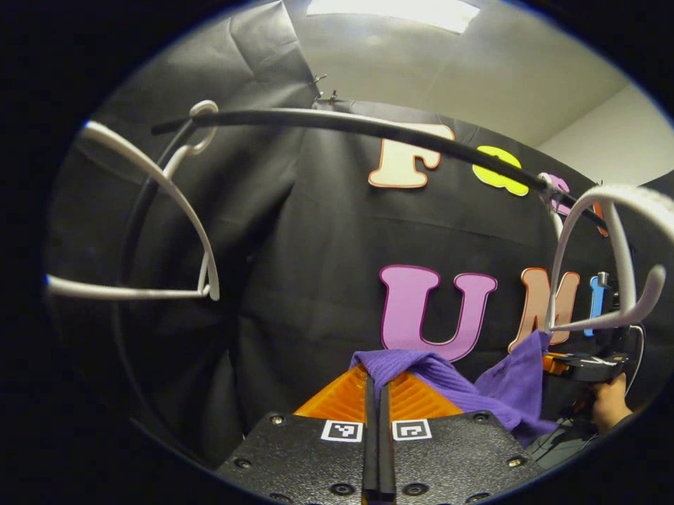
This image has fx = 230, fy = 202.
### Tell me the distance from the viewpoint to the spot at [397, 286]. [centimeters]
49.0

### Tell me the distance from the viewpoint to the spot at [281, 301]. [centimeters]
47.6

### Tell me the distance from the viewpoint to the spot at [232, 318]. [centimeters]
45.6

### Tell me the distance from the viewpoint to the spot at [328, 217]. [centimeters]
53.1

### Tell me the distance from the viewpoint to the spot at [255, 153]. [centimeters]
41.7

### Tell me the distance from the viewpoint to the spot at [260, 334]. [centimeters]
45.8

